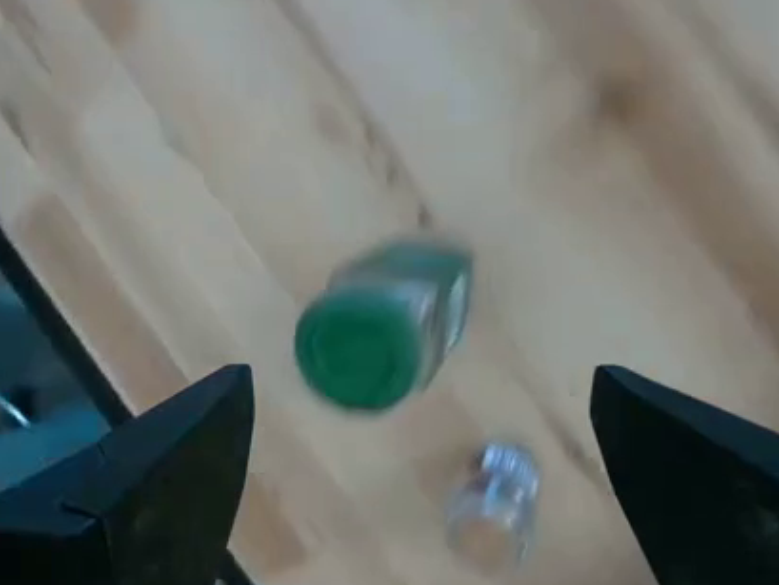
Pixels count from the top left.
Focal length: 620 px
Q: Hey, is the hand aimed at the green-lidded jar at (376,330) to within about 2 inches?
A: yes
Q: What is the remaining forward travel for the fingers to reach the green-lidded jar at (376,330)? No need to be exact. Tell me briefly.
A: 3 inches ahead.
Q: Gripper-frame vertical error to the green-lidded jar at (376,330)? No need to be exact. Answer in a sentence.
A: It's 1 inch down.
